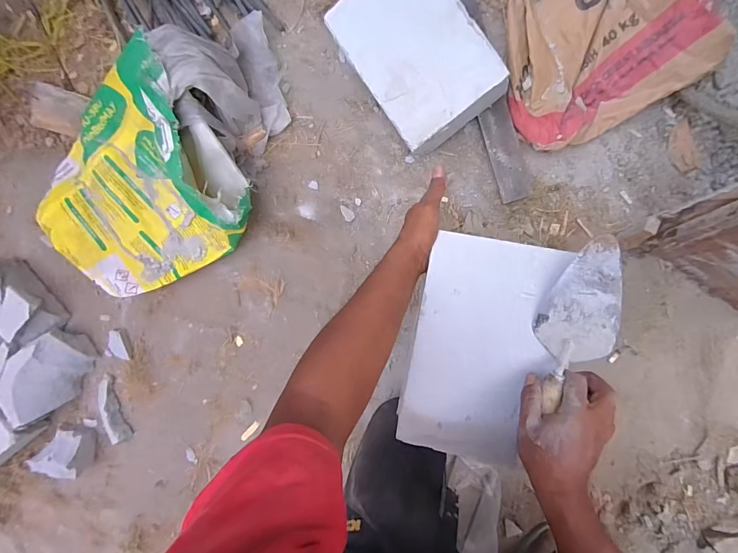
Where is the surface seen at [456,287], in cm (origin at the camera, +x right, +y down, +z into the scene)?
(11.7, 1.4, 51.6)

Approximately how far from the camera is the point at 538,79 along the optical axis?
28.56 inches

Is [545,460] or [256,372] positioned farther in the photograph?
[256,372]

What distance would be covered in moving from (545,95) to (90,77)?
0.984 metres

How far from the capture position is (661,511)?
31.32 inches

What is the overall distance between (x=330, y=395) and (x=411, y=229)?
0.766ft

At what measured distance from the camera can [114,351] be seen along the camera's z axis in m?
0.923

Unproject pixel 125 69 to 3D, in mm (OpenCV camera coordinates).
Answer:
(-453, -385, 717)

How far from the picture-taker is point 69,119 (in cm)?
87.8

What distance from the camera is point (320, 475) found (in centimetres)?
29.1

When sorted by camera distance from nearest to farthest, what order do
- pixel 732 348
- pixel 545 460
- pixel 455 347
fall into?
pixel 545 460 < pixel 455 347 < pixel 732 348

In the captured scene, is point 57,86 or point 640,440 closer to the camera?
point 640,440

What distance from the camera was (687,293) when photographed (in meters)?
0.744

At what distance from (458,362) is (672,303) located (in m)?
0.532

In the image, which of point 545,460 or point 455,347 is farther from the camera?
point 455,347

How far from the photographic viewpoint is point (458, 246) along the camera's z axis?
509mm

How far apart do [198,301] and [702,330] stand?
1.051 metres

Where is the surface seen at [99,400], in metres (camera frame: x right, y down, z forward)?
(-0.655, 0.301, 0.935)

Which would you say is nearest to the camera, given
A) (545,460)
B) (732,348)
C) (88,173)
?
(545,460)

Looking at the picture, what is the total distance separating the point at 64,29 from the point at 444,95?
0.875 metres

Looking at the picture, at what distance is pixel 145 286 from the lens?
0.850 meters

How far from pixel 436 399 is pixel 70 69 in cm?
107.0

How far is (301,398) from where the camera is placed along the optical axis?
383 millimetres
